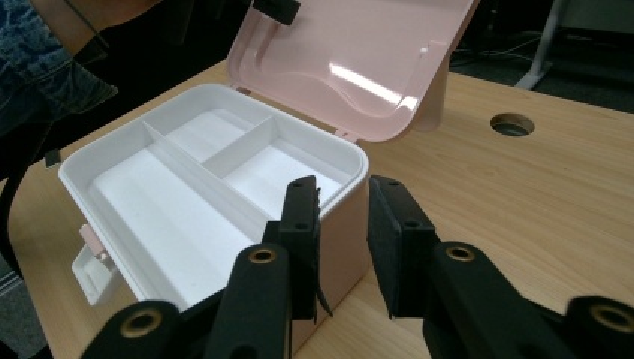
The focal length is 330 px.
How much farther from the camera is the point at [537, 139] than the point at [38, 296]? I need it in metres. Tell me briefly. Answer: That's about 0.050 m.
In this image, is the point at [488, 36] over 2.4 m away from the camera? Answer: nope
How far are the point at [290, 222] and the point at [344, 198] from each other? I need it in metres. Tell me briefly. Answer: They're about 0.122 m apart.
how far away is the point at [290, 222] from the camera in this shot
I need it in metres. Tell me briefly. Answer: 0.076 m from the camera.
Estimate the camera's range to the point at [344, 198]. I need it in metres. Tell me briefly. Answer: Approximately 0.196 m.
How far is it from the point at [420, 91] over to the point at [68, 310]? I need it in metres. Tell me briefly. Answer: They're about 0.384 m apart.
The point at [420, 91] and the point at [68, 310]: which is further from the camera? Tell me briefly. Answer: I'd go with the point at [68, 310].
